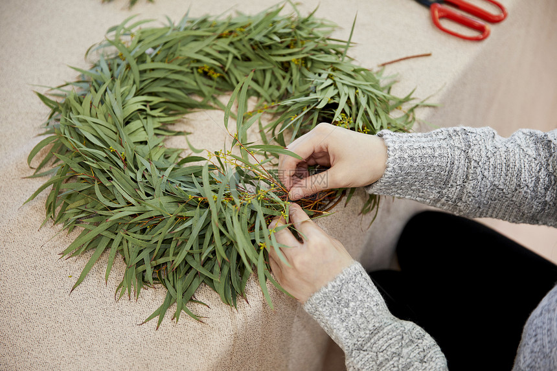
How far is it from the brown twig at 405,58 over to the leafy wreath at 195,188? Measure in centimetres. Answer in JSON. -> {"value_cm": 35.0}
How far is it from the spot at pixel 352,101 over to the spot at pixel 371,19? Measure in centimetres. Answer in JSON. -> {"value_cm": 24.0}
How far is it from the spot at pixel 102,254 over to the spot at pixel 67,69? Measure in centimetres. Answer in JSON. -> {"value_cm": 27.9}
